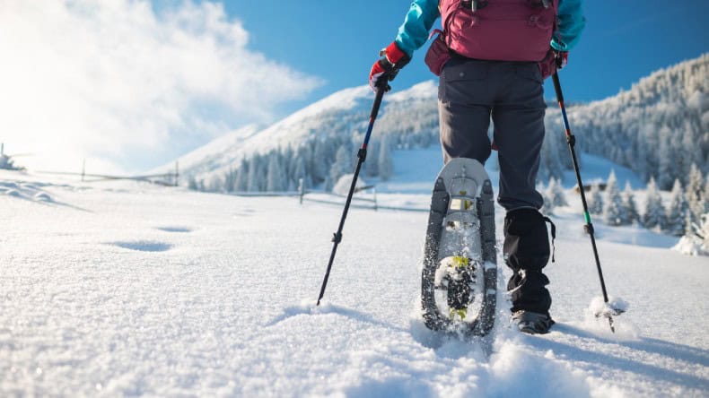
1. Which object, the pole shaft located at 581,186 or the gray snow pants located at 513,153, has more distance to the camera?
pole shaft
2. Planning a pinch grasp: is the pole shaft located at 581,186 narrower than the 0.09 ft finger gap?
Yes.
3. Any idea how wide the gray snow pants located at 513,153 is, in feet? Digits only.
1.1
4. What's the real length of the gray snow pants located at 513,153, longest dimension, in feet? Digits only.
3.1
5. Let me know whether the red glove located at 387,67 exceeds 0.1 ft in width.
Yes.
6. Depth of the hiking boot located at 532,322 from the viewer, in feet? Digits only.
4.1
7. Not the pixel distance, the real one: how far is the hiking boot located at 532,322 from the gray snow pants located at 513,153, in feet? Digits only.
1.9
